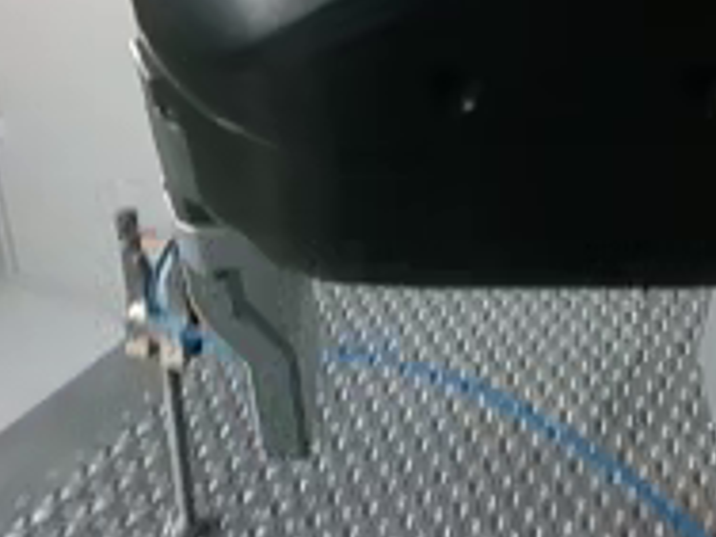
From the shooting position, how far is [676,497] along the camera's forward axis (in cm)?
57.2

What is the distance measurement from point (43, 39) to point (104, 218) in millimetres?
292

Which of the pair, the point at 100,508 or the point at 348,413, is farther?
the point at 348,413

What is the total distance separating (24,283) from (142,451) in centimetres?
156.1

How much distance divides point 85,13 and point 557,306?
1.199m

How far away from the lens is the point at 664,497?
1.876 ft

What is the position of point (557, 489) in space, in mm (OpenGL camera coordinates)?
(102, -113, -579)

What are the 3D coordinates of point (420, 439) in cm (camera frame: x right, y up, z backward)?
(3.4, -9.2, -61.6)

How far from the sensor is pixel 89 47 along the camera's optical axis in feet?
5.799

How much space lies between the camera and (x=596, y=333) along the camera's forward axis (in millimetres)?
707

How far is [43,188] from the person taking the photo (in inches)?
76.75

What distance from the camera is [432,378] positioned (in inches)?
26.16

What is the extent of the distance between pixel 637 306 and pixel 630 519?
0.210 m

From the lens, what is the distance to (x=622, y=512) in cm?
56.3

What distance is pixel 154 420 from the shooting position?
2.074ft

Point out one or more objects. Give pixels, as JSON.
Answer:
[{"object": "blue cable", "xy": [599, 462]}, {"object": "thin post", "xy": [165, 375]}]

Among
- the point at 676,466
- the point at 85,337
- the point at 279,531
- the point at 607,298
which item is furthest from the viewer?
the point at 85,337
